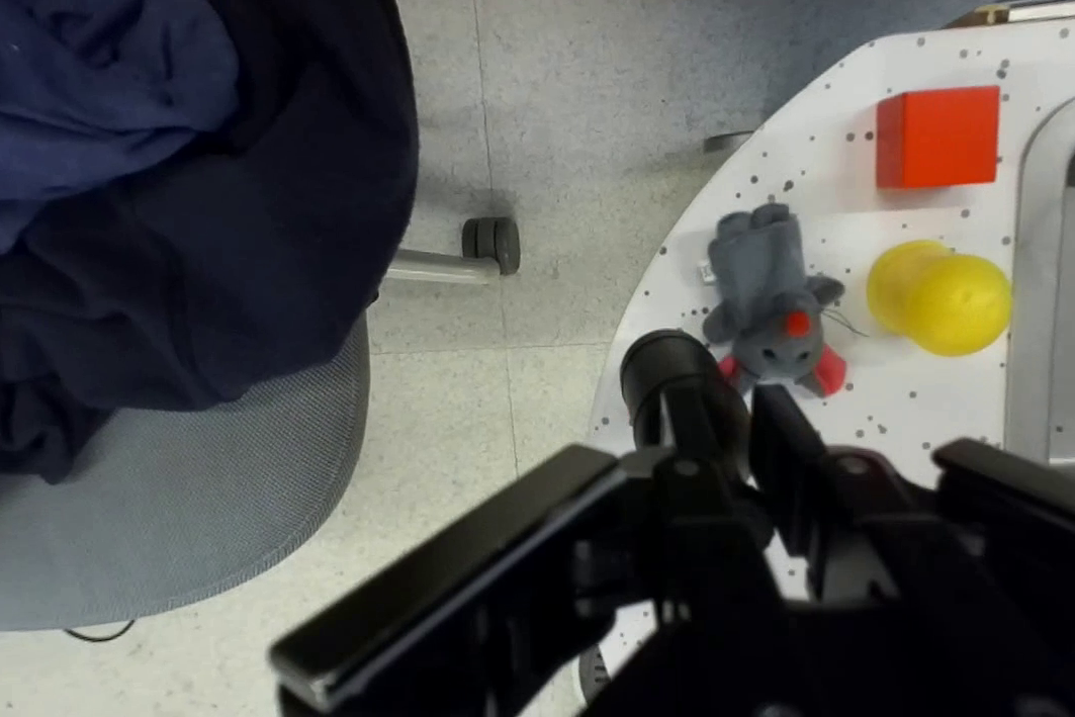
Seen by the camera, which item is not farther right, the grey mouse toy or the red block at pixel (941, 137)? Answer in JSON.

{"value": "the grey mouse toy"}

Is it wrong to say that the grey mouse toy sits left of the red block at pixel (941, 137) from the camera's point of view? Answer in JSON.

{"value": "no"}

